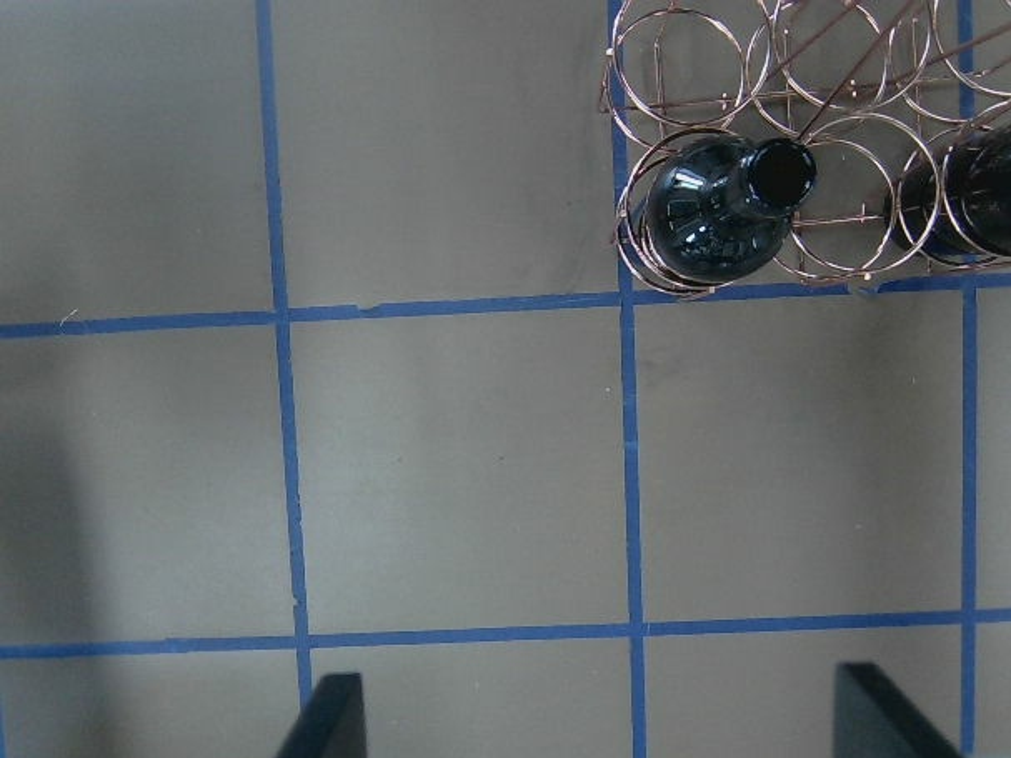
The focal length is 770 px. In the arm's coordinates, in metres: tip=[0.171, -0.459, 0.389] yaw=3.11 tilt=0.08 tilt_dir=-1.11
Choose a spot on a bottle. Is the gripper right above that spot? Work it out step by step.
Bottle: pixel (705, 182)
Spot straight below the gripper: (575, 466)
Gap right in the picture ~ 0.060 m
Gap up in the picture ~ 0.154 m
Picture right, in the arm's axes = (cos(yaw), sin(yaw)) = (cos(3.11), sin(3.11)) = (-1.000, 0.032)
Picture up, in the arm's axes = (-sin(yaw), cos(yaw)) = (-0.032, -1.000)
Move = gap right * picture right + gap up * picture up = 0.060 * (-1.000, 0.032) + 0.154 * (-0.032, -1.000) = (-0.065, -0.152) m
New position = tip + move = (0.171, -0.459) + (-0.065, -0.152) = (0.106, -0.611) m
Length of the move = sqrt((-0.065)**2 + (-0.152)**2) = 0.165 m
Lined up (within 0.02 m)? 0.165 >= 0.02, so no
